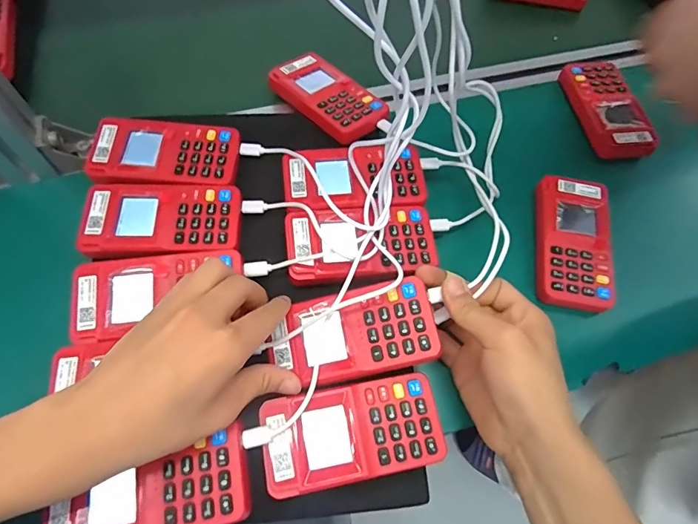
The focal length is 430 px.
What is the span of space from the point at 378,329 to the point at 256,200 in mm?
152

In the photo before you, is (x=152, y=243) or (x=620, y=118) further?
(x=620, y=118)

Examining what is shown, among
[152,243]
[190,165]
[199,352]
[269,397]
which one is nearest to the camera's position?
[199,352]

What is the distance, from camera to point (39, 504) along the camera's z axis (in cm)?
20.7

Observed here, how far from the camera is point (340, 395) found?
0.298 m

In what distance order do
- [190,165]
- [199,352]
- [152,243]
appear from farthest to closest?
1. [190,165]
2. [152,243]
3. [199,352]

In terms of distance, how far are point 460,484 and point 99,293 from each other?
917mm

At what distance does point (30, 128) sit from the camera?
36.1 centimetres

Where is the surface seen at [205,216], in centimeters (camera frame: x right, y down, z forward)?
(-11.5, -3.7, 34.6)

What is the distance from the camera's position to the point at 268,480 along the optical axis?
0.891 feet

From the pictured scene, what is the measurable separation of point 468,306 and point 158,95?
504 millimetres

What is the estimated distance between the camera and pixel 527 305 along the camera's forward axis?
0.304m

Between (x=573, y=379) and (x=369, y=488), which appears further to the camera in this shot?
(x=573, y=379)

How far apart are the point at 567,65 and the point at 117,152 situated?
457mm

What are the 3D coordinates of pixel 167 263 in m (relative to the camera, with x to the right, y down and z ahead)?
(-0.136, 0.001, 0.323)

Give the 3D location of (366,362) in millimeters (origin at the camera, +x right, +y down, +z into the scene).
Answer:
(12, 69, 297)

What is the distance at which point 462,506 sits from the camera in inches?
37.71

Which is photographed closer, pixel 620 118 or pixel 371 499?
pixel 371 499

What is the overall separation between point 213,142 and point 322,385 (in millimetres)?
227

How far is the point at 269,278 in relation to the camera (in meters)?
0.338

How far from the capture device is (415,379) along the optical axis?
12.18 inches

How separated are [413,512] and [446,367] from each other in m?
0.817

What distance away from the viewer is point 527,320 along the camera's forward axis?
297 mm
